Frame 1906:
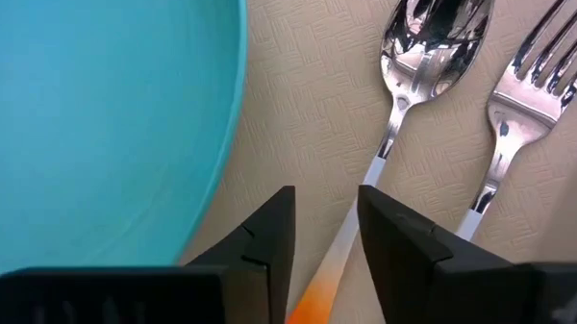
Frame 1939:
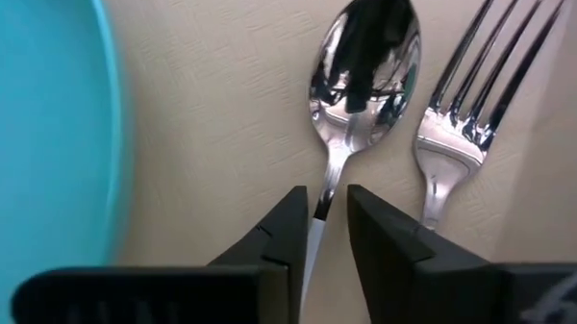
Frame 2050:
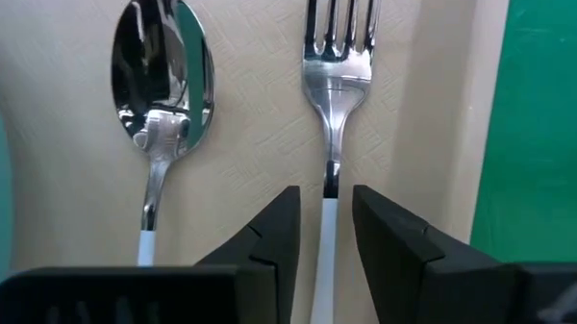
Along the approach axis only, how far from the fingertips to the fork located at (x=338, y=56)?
2.0 cm
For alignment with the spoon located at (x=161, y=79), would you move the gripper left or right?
left
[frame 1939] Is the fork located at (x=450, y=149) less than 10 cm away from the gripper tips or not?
yes
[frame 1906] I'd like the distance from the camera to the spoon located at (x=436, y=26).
11.5 cm
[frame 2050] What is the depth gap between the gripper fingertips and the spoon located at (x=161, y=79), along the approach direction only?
1.1 cm
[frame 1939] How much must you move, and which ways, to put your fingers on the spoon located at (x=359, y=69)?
right: 0.7 cm, up: 4.5 cm, forward: 0.8 cm
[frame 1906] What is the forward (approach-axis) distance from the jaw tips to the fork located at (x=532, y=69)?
2.5 cm
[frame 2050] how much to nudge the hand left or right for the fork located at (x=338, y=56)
right: 0.2 cm
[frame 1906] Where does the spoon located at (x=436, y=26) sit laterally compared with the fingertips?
right: 3.9 cm
